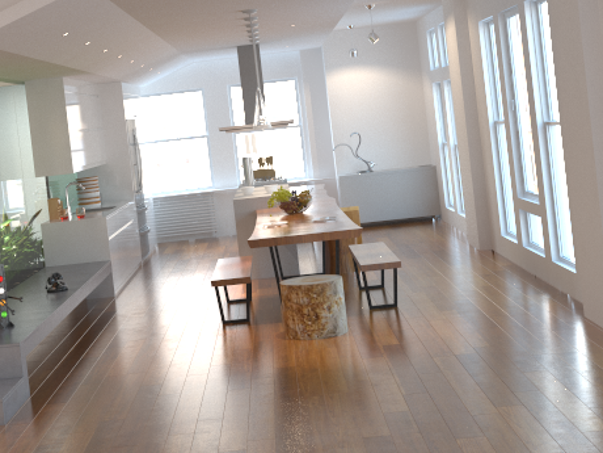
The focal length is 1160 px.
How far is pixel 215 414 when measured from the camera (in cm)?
663

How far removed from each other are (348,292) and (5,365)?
3903mm

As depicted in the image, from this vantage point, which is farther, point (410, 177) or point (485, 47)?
point (410, 177)

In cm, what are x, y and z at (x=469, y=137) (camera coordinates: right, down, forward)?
(175, -94, 1233)

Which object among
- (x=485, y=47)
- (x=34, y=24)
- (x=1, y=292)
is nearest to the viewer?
(x=34, y=24)

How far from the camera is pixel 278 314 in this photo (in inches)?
383

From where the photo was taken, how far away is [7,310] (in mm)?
8064

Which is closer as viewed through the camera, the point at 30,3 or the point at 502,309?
the point at 30,3

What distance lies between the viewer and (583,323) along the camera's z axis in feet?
26.8

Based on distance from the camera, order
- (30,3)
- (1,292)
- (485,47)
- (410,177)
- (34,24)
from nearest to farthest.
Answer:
1. (30,3)
2. (34,24)
3. (1,292)
4. (485,47)
5. (410,177)

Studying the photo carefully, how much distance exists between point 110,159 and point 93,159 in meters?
1.07

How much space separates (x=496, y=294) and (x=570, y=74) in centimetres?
234

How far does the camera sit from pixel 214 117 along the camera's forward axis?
1666 cm

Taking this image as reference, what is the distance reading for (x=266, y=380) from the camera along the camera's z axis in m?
7.36

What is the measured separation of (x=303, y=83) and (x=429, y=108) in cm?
189

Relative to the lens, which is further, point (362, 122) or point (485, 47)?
point (362, 122)

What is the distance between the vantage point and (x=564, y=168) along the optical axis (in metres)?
9.28

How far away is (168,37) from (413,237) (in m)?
4.41

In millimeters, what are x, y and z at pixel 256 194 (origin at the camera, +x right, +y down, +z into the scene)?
(-478, -332, 12244)

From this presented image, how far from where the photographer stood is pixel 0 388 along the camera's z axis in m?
7.13

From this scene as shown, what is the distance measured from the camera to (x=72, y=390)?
298 inches

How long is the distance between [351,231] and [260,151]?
7.94 metres

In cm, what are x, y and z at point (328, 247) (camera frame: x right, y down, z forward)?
(26, 21, 1178)
